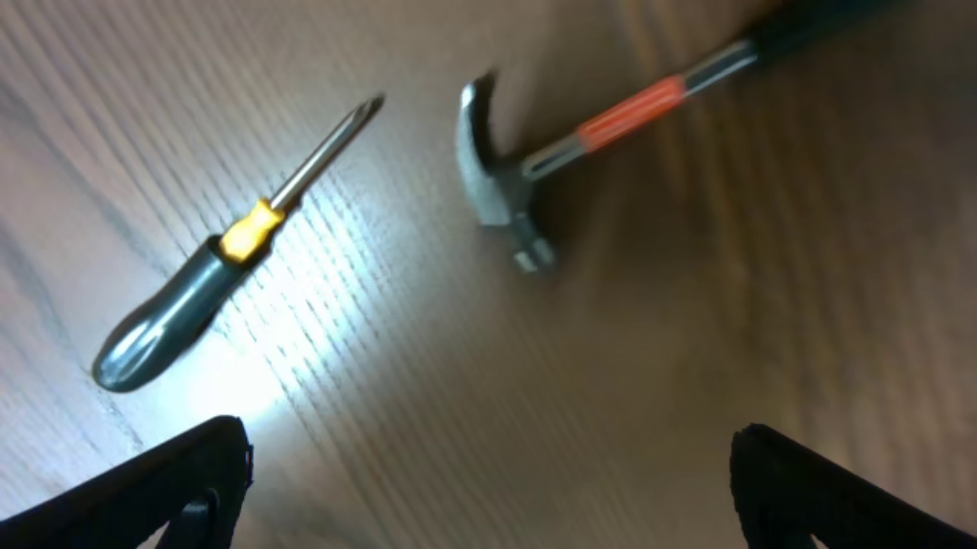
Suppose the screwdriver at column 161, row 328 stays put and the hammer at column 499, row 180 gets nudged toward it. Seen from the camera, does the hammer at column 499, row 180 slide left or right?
left
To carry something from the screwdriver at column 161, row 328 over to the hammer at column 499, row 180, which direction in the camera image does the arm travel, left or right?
right
